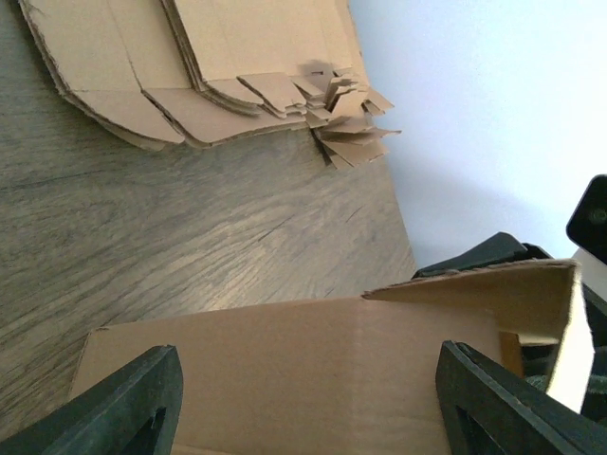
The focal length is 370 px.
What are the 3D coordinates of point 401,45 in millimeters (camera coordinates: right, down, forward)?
(171, -335, 668)

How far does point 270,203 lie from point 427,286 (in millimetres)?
293

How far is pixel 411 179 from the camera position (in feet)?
2.456

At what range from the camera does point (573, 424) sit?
5.5 cm

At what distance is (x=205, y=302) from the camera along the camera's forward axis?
29.0 cm

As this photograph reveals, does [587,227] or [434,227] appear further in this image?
[434,227]

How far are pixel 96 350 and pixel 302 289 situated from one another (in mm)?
230

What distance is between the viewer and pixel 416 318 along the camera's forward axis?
0.107 metres

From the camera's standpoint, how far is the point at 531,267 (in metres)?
0.087

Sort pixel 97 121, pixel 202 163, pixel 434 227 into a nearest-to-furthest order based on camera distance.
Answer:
pixel 97 121, pixel 202 163, pixel 434 227

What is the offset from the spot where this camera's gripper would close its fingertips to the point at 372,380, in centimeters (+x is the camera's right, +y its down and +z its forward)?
(1.7, 0.6, 0.6)

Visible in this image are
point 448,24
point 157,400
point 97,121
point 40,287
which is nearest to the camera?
point 157,400

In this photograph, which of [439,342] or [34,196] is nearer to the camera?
[439,342]

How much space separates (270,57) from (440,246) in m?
0.541

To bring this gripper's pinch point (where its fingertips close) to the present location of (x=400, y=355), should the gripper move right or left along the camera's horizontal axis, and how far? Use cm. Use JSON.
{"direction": "right", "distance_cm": 2.5}

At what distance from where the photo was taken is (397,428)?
0.092 meters

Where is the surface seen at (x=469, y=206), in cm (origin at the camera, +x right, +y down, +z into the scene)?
(31.5, -4.8, 71.8)

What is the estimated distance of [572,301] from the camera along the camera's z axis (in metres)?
0.085

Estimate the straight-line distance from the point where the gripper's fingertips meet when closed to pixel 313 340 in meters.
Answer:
0.021

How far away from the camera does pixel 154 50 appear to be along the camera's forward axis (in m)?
0.281

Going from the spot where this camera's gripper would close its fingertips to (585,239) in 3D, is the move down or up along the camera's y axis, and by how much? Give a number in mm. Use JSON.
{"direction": "up", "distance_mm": 30}

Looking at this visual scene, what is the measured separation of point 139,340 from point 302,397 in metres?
0.107

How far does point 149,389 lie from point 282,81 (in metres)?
0.366

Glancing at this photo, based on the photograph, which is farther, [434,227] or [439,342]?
[434,227]

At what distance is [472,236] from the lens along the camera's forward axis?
2.424 ft

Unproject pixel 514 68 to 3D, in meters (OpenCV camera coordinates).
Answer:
(0.343, -0.268, 0.608)

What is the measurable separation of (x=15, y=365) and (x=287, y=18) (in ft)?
1.403
